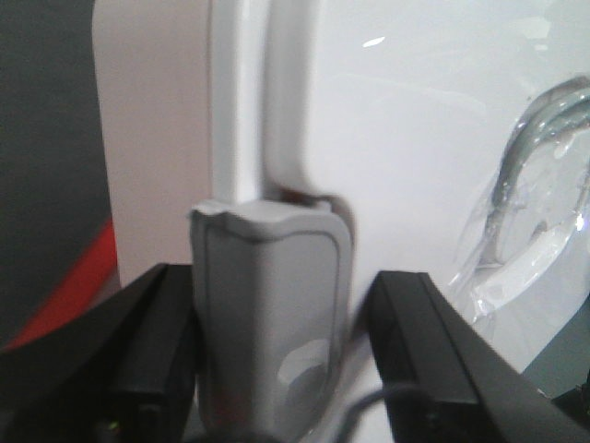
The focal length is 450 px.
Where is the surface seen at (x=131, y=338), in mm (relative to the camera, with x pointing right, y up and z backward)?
(-28, -26, -85)

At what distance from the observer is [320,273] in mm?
93

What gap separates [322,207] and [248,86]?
29 mm

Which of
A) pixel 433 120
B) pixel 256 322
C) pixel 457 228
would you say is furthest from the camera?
pixel 457 228

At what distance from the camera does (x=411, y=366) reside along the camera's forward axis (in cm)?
7.8

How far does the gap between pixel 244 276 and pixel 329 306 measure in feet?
0.08

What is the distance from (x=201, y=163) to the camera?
92 mm

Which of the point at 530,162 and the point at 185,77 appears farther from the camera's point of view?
the point at 530,162

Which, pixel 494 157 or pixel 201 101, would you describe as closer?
pixel 201 101

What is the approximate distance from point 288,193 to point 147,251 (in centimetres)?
5.5

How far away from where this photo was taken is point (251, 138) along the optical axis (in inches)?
3.40

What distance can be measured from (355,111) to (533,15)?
7.3cm

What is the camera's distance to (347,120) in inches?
3.56

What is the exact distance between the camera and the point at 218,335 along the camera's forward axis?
0.10 meters

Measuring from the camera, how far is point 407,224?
0.12 meters

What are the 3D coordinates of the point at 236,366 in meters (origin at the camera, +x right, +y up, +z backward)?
(-0.010, -0.035, -0.095)

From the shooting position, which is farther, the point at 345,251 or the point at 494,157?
the point at 494,157

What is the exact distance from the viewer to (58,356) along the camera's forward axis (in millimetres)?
70

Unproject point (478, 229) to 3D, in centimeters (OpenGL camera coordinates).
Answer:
(6.6, -1.0, -15.6)

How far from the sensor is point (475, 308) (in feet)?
0.58

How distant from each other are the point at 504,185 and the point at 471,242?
2.2 centimetres

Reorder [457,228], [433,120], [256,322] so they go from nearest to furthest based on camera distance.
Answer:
[256,322] → [433,120] → [457,228]

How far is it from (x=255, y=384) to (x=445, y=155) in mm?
76
